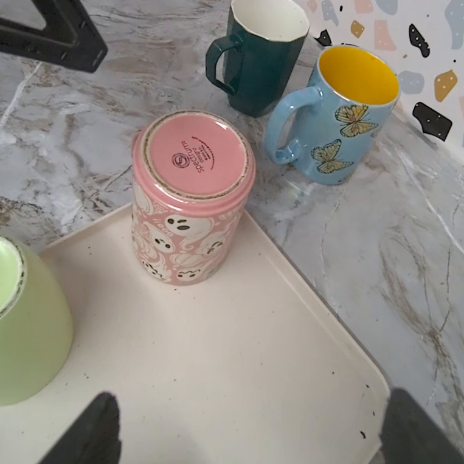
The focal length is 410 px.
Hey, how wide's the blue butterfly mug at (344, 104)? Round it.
9 cm
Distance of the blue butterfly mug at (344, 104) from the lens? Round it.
37 cm
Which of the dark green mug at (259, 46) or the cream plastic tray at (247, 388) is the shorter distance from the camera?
the cream plastic tray
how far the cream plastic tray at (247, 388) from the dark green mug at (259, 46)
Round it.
29 cm
